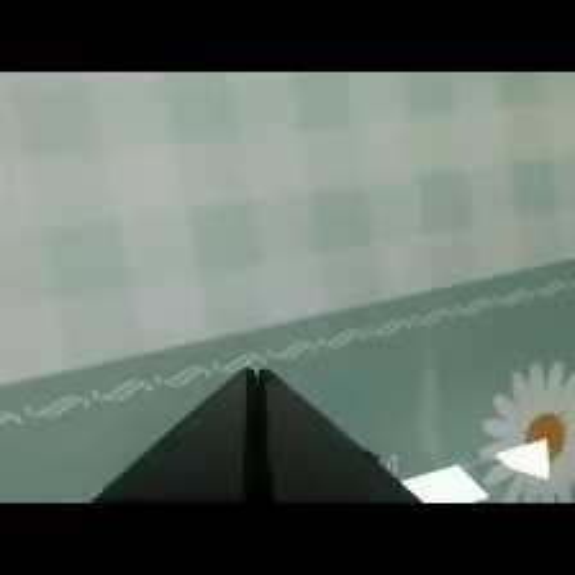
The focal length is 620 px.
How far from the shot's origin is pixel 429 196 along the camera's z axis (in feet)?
1.326

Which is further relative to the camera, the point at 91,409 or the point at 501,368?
the point at 501,368

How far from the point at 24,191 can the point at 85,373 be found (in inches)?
3.94

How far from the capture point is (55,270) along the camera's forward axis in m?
0.321

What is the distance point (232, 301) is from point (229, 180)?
0.228ft

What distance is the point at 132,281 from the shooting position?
33.6 cm

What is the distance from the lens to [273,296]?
0.367 m

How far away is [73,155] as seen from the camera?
12.70 inches

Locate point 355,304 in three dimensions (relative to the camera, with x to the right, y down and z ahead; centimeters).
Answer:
(5.5, 0.4, 38.8)

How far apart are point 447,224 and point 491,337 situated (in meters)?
0.086

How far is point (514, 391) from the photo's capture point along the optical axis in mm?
439

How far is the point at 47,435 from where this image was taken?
0.325 m

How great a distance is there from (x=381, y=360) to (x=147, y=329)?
0.152m

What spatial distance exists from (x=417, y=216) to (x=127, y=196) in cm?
18.6

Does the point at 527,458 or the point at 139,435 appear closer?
the point at 139,435

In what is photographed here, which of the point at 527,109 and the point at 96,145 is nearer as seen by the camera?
the point at 96,145

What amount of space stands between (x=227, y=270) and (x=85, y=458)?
12.9cm

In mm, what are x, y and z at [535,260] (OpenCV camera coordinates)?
(190, -26, 439)

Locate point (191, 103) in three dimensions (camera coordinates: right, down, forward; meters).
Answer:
(-0.043, -0.108, 0.345)

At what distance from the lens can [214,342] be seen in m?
0.356

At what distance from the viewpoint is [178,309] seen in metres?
0.347
